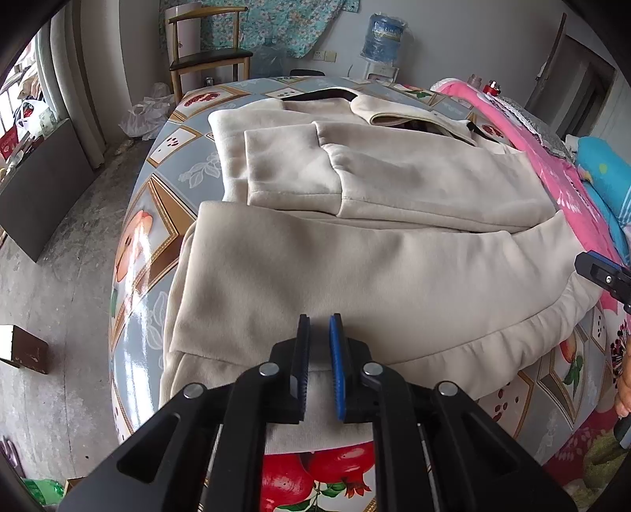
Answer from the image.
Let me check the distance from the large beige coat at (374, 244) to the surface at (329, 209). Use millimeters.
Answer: 39 mm
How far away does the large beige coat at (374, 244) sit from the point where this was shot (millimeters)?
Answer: 148 mm
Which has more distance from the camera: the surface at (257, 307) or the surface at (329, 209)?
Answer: the surface at (329, 209)
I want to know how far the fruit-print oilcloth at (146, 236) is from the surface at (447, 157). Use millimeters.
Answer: 321 mm
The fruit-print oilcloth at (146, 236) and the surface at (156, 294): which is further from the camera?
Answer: the fruit-print oilcloth at (146, 236)
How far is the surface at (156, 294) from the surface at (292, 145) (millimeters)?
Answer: 159 mm
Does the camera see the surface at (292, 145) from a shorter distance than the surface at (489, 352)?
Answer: no
